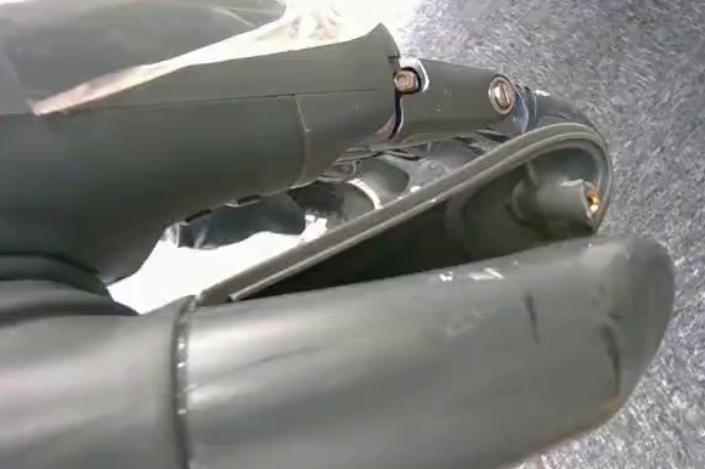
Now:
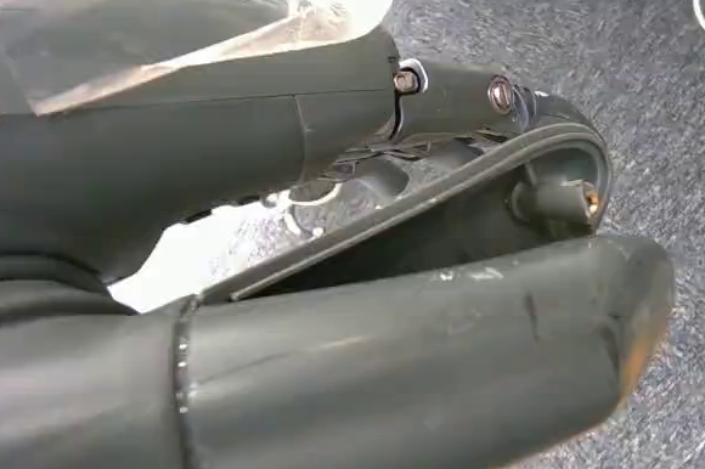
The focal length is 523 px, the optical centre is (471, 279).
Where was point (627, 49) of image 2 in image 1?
[692, 130]
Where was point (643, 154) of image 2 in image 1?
[694, 253]
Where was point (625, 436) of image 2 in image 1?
out of view
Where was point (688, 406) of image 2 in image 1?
out of view
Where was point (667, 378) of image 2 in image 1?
out of view
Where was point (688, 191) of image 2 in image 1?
out of view
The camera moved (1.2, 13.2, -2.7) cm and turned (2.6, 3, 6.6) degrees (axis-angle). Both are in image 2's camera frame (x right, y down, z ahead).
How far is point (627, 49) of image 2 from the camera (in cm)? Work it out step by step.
In image 1: (692, 130)
Lens distortion: small
Without the rotation = (692, 130) rotated by (-2.6, -3, -6.6) degrees = (641, 136)
Shift in y = 136 - 49 = 87 px
Pixels from centre = 136 - 279 = -143 px
Depth = (focal length * move down - pixels from centre * move ahead) / shift = (523 * 13.2 - (-143) * (-2.7)) / 87 = (6903.6 - 386.1) / 87 = 6517.5 / 87 = 74.9 cm
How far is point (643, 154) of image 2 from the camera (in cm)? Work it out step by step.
In image 1: (694, 253)
Lens distortion: small
Without the rotation = (694, 253) rotated by (-2.6, -3, -6.6) degrees = (659, 254)
Shift in y = 254 - 154 = 100 px
Pixels from centre = 254 - 279 = -25 px
Depth = (focal length * move down - pixels from centre * move ahead) / shift = (523 * 13.2 - (-25) * (-2.7)) / 100 = (6903.6 - 67.5) / 100 = 6836.1 / 100 = 68.4 cm
